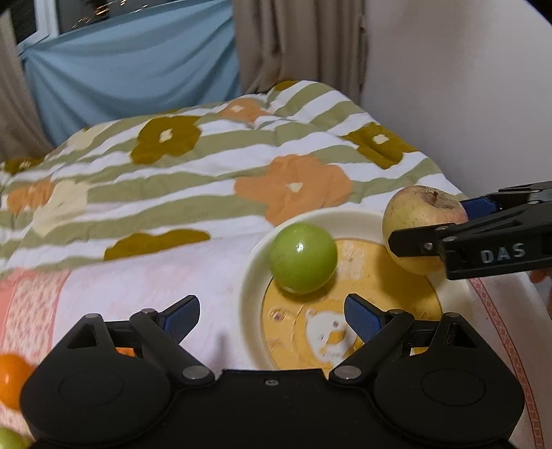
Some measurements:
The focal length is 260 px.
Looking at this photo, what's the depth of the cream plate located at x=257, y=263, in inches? 8.2in
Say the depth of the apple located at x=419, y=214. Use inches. 6.1in
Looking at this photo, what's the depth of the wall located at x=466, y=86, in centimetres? 56.5cm
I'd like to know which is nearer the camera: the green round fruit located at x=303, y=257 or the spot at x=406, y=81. the green round fruit located at x=303, y=257
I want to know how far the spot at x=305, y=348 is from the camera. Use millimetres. 183mm
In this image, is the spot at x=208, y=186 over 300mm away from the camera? yep
